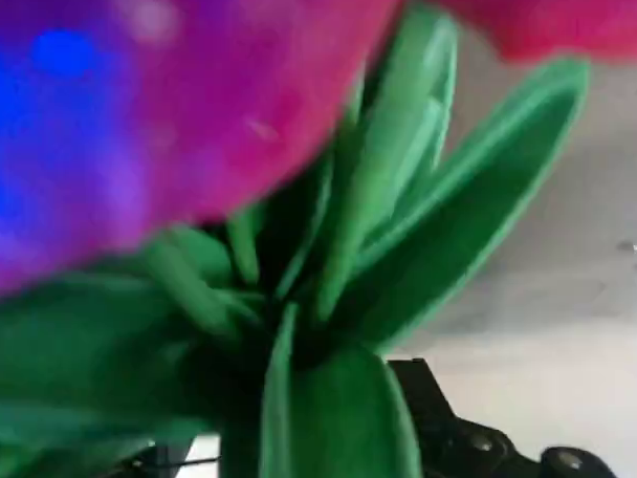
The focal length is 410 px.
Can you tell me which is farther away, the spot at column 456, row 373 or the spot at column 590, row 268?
the spot at column 456, row 373

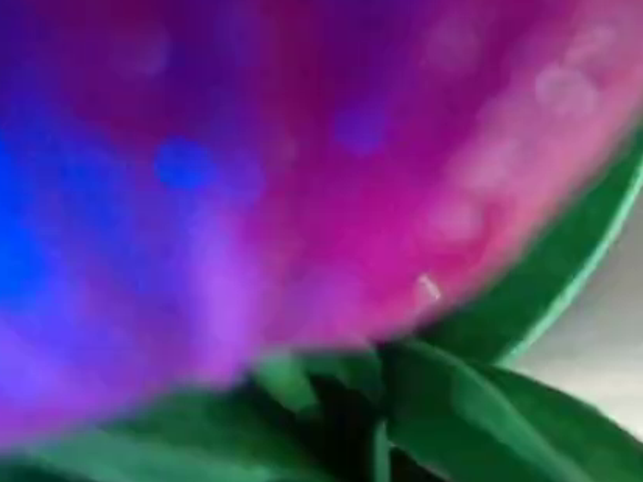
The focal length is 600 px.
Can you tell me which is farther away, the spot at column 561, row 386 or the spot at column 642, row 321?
the spot at column 561, row 386

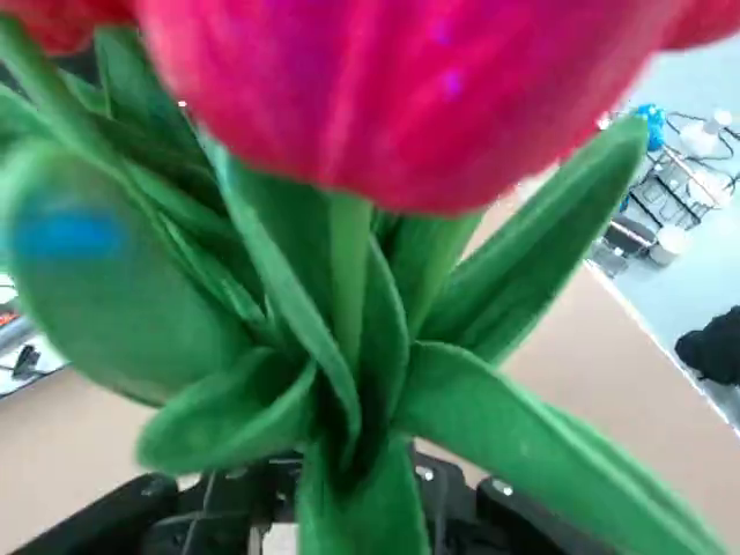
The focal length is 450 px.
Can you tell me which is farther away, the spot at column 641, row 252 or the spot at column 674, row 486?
the spot at column 641, row 252

